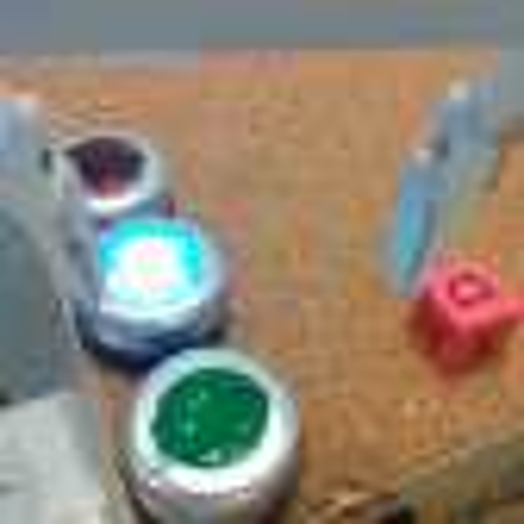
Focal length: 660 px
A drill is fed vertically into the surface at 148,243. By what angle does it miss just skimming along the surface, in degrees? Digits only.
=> 82
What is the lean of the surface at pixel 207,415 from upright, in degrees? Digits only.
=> 87
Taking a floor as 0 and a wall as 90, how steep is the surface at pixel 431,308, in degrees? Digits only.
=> 89
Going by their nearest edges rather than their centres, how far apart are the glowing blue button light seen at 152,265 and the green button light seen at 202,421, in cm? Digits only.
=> 3
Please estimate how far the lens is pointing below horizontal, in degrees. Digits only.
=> 47
